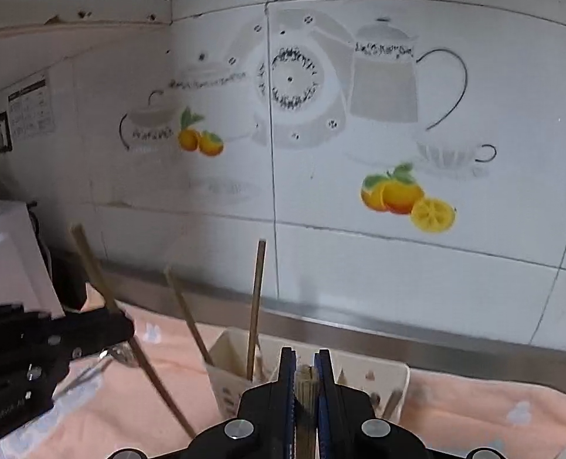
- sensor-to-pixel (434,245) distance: 36 cm
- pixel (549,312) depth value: 32 cm
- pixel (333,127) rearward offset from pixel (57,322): 19 cm
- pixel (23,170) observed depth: 60 cm
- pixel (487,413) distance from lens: 36 cm
